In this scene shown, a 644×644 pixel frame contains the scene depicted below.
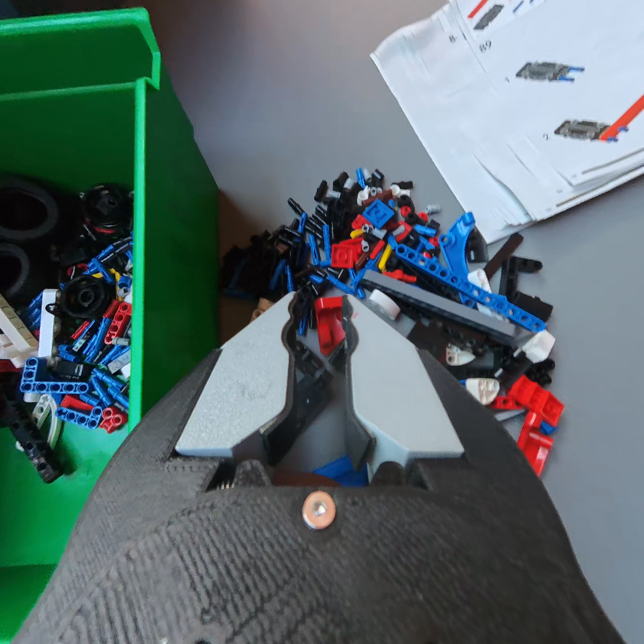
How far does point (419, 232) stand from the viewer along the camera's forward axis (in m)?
0.200

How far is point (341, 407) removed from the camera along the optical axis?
188 millimetres

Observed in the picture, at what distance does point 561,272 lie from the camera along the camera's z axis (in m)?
0.196

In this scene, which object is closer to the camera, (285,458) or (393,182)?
(285,458)

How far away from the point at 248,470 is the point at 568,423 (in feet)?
0.726

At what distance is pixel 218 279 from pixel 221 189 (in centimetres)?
7.7

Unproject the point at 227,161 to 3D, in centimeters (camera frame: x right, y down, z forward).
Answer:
(-7.7, -13.1, 22.1)

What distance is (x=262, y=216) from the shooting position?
0.699ft

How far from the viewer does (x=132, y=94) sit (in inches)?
5.77

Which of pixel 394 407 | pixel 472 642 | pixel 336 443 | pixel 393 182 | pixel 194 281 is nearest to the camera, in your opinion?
pixel 472 642

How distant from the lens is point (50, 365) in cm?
18.9

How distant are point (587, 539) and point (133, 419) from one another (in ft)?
0.869

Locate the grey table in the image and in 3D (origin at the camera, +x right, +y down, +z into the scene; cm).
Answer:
(278, 122), at (-3.6, -16.6, 22.5)

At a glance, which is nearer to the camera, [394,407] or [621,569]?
[394,407]

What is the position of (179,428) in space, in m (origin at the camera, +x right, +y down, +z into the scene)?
(-0.036, 0.027, 0.068)

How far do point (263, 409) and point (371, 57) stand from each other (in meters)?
0.298

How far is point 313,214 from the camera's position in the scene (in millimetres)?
206

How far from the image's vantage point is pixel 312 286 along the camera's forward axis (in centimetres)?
19.6
